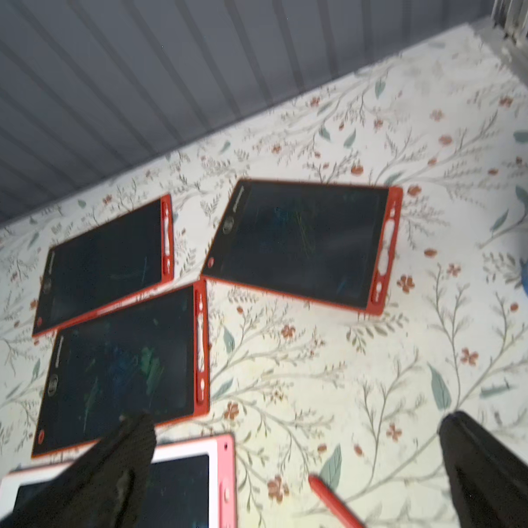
Prompt: Give me the in-plane correction for aiming the gripper at the red stylus at pixel [334, 503].
Response: Move 24mm right and 178mm down to align with the red stylus at pixel [334, 503].

Prompt: Along the approach vector, what's the offset from the TCP to the red stylus at pixel [334, 503]?
Response: About 67mm, forward only.

